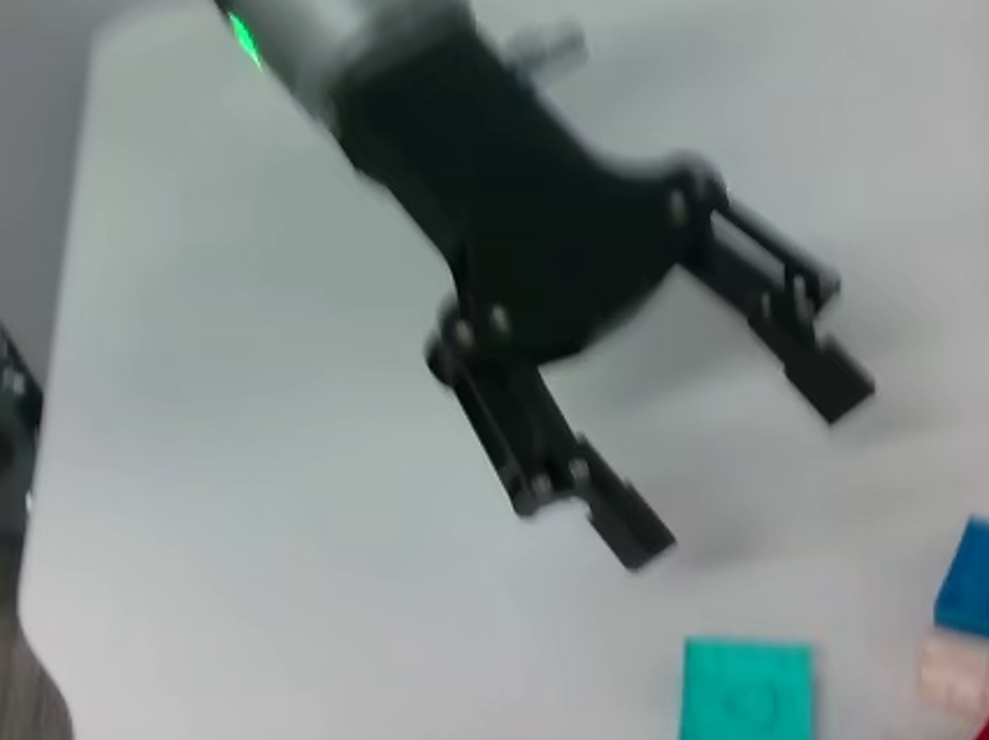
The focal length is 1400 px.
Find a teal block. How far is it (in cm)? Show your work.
Pixel: (748, 692)
Edge pixels: (683, 700), (811, 700)
Size in the image = 811 - 683 = 128 px
Actual size ~ 3.0 cm
Distance from the camera = focal length * actual size / size in the image = 1400 * 3.0 / 128 = 32.8 cm
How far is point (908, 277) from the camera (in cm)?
44.3
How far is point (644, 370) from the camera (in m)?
0.443
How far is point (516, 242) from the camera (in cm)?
33.3
